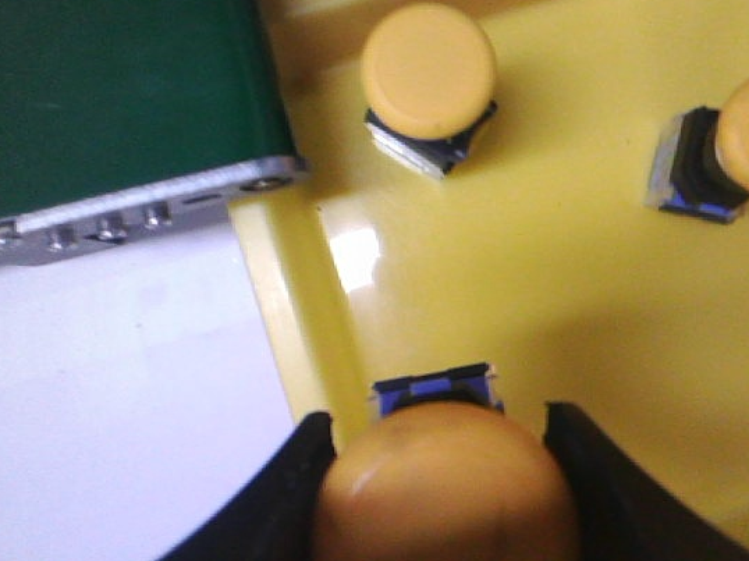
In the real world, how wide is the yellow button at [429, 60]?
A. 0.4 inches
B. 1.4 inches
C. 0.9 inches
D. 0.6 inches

B. 1.4 inches

